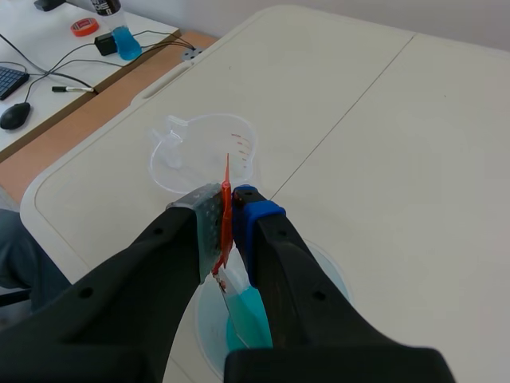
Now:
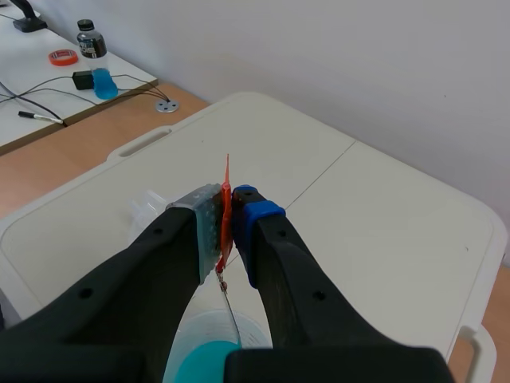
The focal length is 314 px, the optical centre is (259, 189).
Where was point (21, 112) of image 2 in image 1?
[54, 88]
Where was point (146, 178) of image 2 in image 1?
[172, 116]
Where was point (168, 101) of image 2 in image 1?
[194, 49]
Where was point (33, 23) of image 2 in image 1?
[52, 0]
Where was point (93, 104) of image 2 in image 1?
[120, 66]
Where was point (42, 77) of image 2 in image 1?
[67, 49]
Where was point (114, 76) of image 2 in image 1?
[135, 35]
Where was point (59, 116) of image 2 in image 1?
[89, 85]
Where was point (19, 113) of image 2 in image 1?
[53, 89]
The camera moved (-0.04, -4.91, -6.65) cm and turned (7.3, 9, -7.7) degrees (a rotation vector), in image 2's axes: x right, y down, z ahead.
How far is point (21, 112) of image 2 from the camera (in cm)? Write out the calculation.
Same point in image 1: (54, 88)
Lens distortion: too large to triangulate
Depth ≈ 90.2 cm
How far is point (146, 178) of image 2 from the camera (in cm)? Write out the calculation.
Same point in image 1: (172, 116)
Lens distortion: small
Corrected for the turn = (172, 116) rotated by (-7.3, -9, 7.7) degrees = (127, 140)
Parallax in y = 140 - 178 = -38 px
Pixels from centre = 140 - 189 = -49 px
Depth = (focal length × move down - pixels from centre × move ahead) / parallax = (314 × (-4.91) - (-49) × (-6.65)) / (-38) = (-1541.74 - 325.85) / (-38) = -1867.59 / (-38) = 49.1 cm
